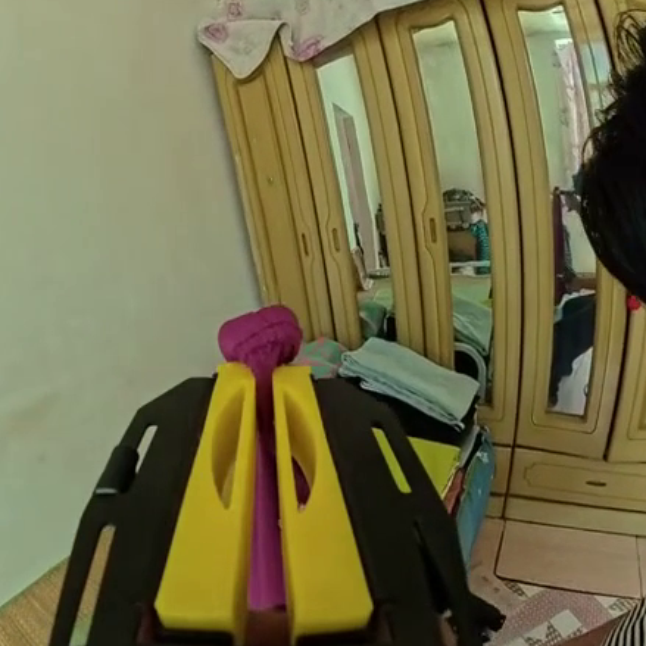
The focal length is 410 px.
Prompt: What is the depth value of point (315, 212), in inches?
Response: It's 71.8 inches away.

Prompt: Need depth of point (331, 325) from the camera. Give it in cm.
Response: The depth is 197.5 centimetres.

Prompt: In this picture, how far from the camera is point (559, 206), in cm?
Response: Point (559, 206) sits about 141.6 centimetres away.

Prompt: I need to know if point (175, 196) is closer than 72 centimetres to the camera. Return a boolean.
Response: false

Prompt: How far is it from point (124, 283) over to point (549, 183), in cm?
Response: ~163.4 centimetres

